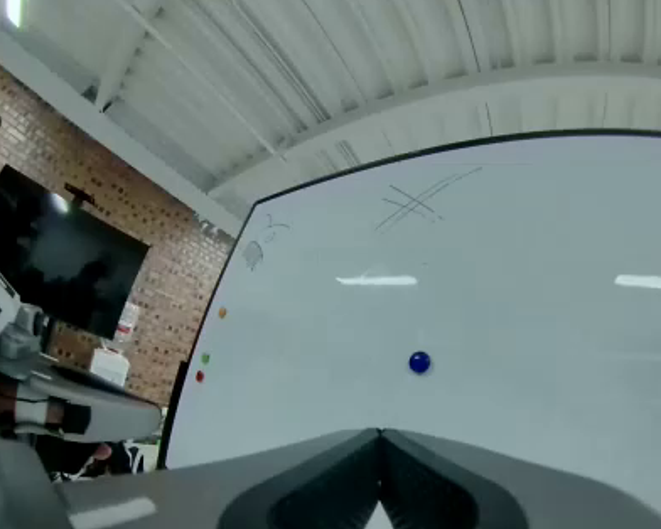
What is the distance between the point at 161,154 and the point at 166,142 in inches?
9.73

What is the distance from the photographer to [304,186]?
0.768 m

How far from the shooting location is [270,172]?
2493 millimetres

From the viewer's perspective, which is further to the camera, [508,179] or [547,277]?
[508,179]

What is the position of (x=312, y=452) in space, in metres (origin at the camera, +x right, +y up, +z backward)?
(-0.009, -0.065, -0.076)

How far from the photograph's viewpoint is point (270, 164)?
2386 millimetres

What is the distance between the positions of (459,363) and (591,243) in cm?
24.7

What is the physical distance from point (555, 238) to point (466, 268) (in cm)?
13.7

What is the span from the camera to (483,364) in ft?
0.830

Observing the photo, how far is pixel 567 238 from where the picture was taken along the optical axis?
0.258 meters

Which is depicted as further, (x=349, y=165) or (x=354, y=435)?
(x=349, y=165)

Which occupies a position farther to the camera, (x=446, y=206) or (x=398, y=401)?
(x=446, y=206)

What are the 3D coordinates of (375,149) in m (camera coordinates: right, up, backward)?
(0.362, 1.020, -2.147)

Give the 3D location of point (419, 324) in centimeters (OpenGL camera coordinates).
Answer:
(12.3, -8.3, -33.4)

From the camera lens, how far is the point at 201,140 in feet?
8.368

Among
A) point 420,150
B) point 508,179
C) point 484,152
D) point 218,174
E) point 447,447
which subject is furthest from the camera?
point 218,174

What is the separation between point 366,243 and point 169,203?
123.52 inches

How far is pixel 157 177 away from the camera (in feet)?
8.911

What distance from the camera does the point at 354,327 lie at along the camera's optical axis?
1.307 ft

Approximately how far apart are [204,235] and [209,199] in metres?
0.429

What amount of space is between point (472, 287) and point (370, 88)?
1900 millimetres

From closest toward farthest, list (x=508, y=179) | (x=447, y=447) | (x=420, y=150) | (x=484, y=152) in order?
(x=447, y=447) < (x=508, y=179) < (x=484, y=152) < (x=420, y=150)

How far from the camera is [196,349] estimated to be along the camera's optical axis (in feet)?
2.274
